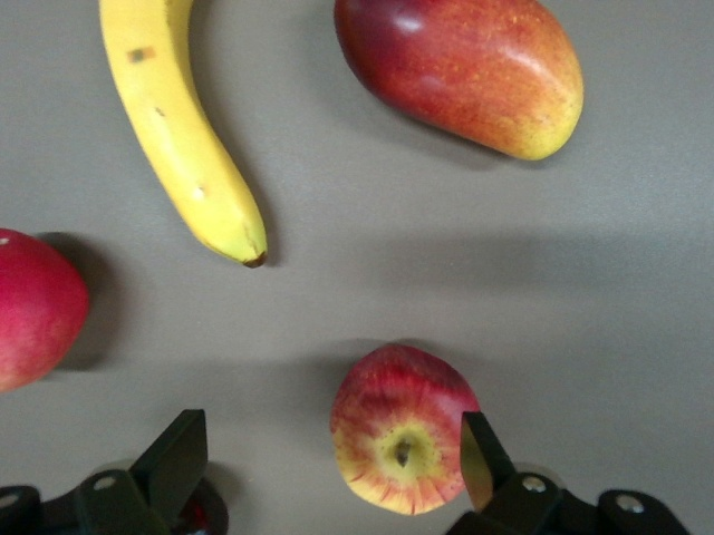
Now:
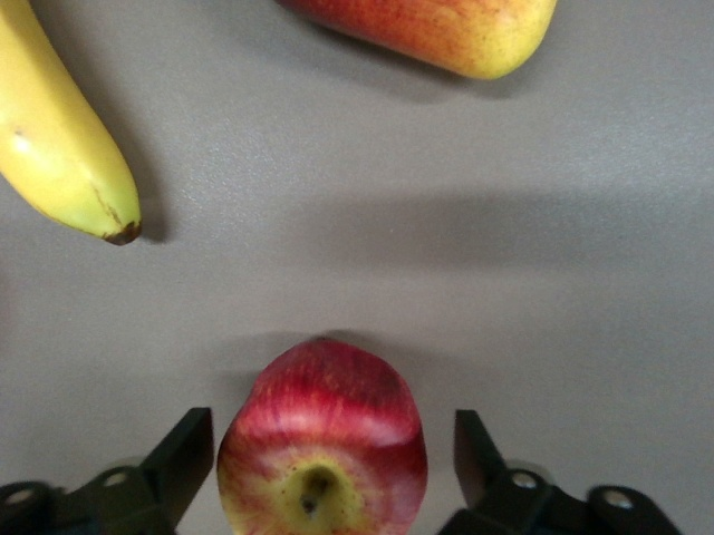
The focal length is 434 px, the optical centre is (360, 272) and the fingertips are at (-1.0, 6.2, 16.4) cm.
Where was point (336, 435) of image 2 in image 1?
[425, 406]
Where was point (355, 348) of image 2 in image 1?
[422, 351]
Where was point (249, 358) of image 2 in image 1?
[336, 358]
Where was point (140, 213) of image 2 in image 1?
[266, 245]
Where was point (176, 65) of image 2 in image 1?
[296, 136]
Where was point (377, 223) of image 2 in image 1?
[440, 257]
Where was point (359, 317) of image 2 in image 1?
[424, 329]
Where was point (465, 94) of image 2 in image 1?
[511, 165]
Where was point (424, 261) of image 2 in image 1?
[475, 287]
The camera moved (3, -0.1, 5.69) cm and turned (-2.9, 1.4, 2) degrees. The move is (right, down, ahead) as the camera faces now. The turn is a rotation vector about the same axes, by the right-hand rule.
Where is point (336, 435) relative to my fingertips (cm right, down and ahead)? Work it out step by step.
In image 1: (425, 406)
Lens distortion: small
With the camera's turn undone = (425, 406) rotated by (2.9, -1.4, -2) degrees = (418, 380)
Disparity in x = 418 - 336 = 82 px
Pixels from centre = 418 - 360 = 58 px
Depth = (focal length * move right - pixels from centre * move ahead) / disparity = (434 * 3 - 58 * 5.69) / 82 = (1302 - 330.02) / 82 = 971.98 / 82 = 11.9 cm
Right of the camera = (x - centre x) * depth / focal length = (336 - 360) * 11.9 / 434 = -0.7 cm
Down from the camera = (y - centre y) * depth / focal length = (435 - 272) * 11.9 / 434 = 4.5 cm
From the fingertips = (right, down, depth) - fingertips = (-0.7, 4.5, 11.9) - (-1.0, 6.2, 16.4) = (0.3, -1.7, -4.5) cm
Is that point where the fingertips would close? no
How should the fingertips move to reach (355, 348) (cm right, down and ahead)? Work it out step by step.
In image 1: (422, 351)
Lens distortion: small
With the camera's turn undone = (422, 351) rotated by (2.9, -1.4, -2) degrees = (413, 326)
Disparity in x = 413 - 355 = 58 px
Pixels from centre = 413 - 360 = 53 px
Depth = (focal length * move right - pixels from centre * move ahead) / disparity = (434 * 3 - 53 * 5.69) / 58 = (1302 - 301.57) / 58 = 1000.43 / 58 = 17.2 cm
Right of the camera = (x - centre x) * depth / focal length = (355 - 360) * 17.2 / 434 = -0.2 cm
Down from the camera = (y - centre y) * depth / focal length = (348 - 272) * 17.2 / 434 = 3.0 cm
From the fingertips = (right, down, depth) - fingertips = (-0.2, 3.0, 17.2) - (-1.0, 6.2, 16.4) = (0.8, -3.2, 0.8) cm
Is that point where the fingertips would close? no
